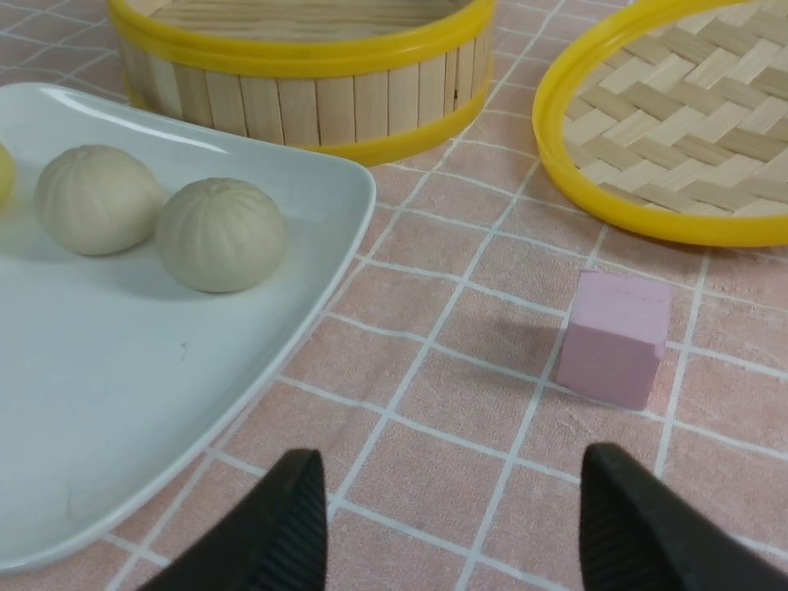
Q: With the gripper fingers opening to 4.8 centimeters, is the pink cube near x=615, y=341 narrow enough to fit between them? (yes/no)
A: yes
Q: Please say which way the pink cube near x=615, y=341 must be moved horizontally for it to be centred in this photo.
A: left
Q: Across the image, toward the steamer basket near x=349, y=79, which way does the plate near x=71, y=372 need to go? Left or right?
A: right
